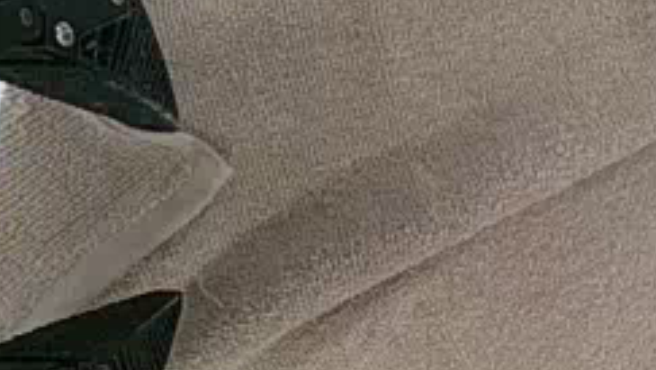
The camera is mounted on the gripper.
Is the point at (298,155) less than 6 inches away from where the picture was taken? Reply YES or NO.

NO

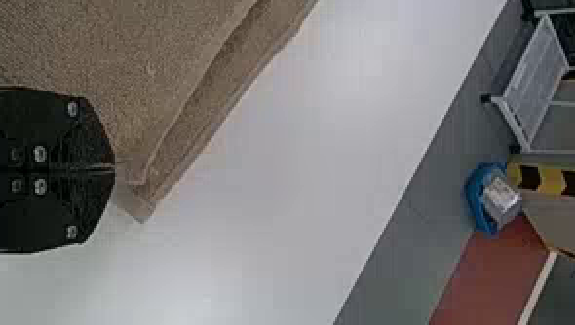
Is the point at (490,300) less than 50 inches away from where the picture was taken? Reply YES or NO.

NO

